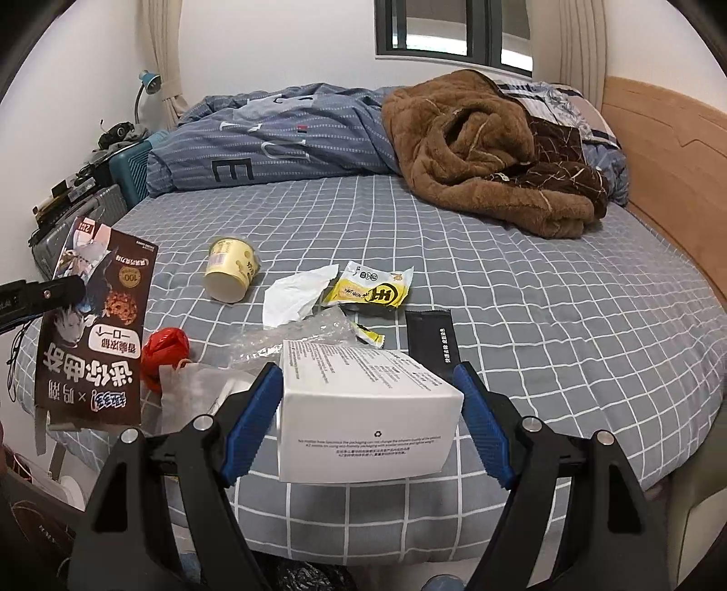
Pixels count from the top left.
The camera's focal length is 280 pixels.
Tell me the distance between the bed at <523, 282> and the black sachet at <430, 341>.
The distance of the bed at <523, 282> from the black sachet at <430, 341> is about 20.7 cm.
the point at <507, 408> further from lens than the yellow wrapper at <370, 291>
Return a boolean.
false
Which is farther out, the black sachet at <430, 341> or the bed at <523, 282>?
Given the black sachet at <430, 341> and the bed at <523, 282>, the farther one from the lens is the bed.
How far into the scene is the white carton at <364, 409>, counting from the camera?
The depth of the white carton at <364, 409> is 9.5 cm.
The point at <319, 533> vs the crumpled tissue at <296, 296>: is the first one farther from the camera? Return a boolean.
false
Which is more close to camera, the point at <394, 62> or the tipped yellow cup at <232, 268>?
From the camera's viewpoint, the closer of the point at <394, 62> and the tipped yellow cup at <232, 268> is the tipped yellow cup at <232, 268>.
